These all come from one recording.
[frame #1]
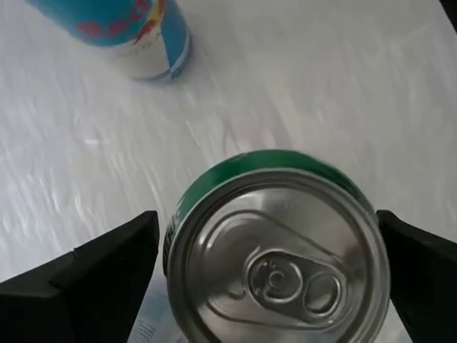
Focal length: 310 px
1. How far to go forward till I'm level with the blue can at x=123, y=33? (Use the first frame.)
4.8cm along the approach axis.
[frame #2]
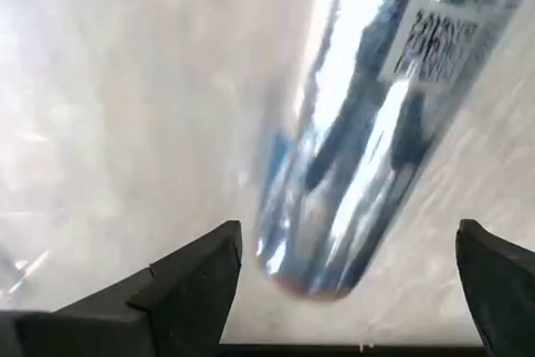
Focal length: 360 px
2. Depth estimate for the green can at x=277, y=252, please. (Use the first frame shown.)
Roughly 7.8cm.
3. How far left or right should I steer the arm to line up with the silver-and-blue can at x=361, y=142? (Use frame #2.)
Probably 0.9cm right.
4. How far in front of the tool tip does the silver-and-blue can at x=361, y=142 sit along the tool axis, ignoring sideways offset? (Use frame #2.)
The silver-and-blue can at x=361, y=142: 6.1cm.
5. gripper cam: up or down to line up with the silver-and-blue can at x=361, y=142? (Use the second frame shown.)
Direction: up.
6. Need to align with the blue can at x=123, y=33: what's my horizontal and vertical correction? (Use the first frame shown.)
6.0cm left and 6.7cm up should do it.
